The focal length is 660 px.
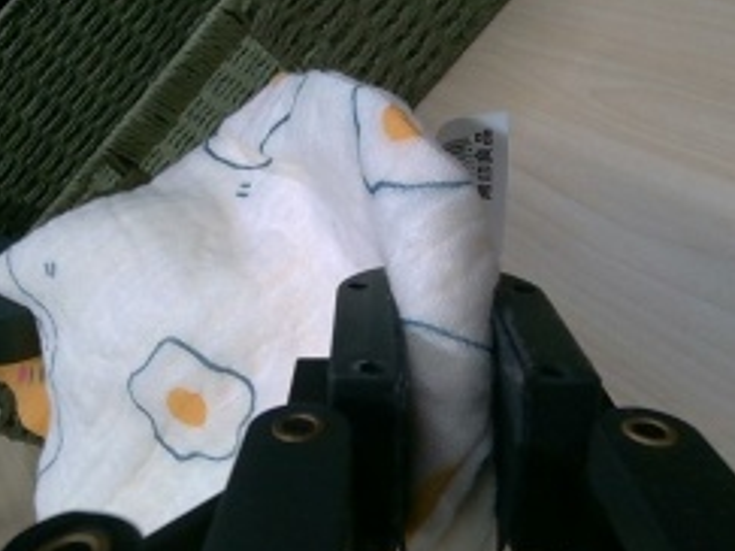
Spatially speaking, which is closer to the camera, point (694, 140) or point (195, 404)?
point (195, 404)

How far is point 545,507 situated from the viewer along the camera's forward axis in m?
0.079

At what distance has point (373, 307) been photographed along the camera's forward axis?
0.301 ft

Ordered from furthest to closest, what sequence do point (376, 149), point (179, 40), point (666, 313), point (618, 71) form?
point (179, 40), point (618, 71), point (666, 313), point (376, 149)

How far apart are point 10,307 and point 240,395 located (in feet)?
0.261

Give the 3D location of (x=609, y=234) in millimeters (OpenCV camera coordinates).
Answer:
(102, -17, 277)

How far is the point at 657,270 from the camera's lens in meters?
0.259

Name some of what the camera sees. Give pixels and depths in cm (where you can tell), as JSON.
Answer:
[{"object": "cloth", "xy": [182, 319], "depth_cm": 14.2}, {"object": "small printed label", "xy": [476, 149]}, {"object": "basket", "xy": [228, 13], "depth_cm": 29.1}]

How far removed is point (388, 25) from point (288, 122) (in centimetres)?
19.8

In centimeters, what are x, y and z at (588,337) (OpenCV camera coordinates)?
(8.8, 2.5, 26.3)

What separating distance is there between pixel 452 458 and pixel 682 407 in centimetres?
17.9

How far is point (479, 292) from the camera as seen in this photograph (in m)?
0.094

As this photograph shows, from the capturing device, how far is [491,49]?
0.363m

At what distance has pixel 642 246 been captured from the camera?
0.267 m

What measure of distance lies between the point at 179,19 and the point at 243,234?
0.434 metres

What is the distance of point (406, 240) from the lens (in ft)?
0.315

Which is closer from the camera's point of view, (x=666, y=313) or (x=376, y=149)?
(x=376, y=149)

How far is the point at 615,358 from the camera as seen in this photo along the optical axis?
0.253 metres
